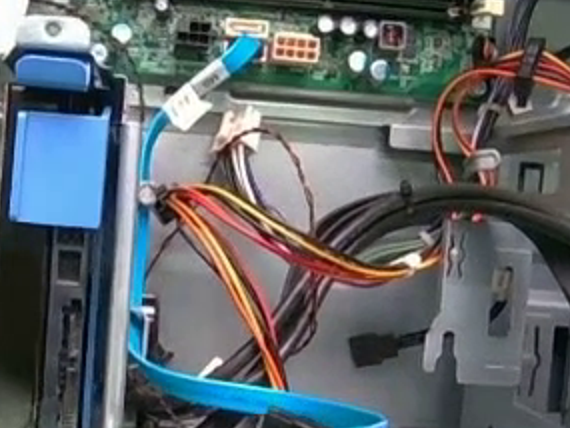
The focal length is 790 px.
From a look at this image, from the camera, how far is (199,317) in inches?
13.48

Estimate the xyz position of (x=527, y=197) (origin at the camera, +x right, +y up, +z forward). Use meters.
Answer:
(0.079, 0.005, 0.279)

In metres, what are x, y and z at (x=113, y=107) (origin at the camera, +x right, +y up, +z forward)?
(-0.043, 0.027, 0.194)

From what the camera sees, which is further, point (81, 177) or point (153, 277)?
point (153, 277)

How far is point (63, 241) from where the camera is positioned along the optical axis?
184 millimetres

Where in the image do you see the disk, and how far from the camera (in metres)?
(43, 345), 0.183 metres

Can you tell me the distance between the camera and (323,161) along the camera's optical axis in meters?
0.35

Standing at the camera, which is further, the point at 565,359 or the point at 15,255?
the point at 565,359

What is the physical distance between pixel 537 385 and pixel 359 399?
0.246ft

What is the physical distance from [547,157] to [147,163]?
0.468ft

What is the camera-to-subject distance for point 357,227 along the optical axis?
30.3 centimetres

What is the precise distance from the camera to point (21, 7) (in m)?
0.26

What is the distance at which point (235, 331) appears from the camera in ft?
1.13

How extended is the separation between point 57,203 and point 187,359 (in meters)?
0.17

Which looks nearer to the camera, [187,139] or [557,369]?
[187,139]

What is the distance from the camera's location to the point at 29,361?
18.2 cm

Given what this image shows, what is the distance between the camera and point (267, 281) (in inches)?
13.29

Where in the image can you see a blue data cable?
(263,397)

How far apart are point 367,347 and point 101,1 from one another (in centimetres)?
18.6
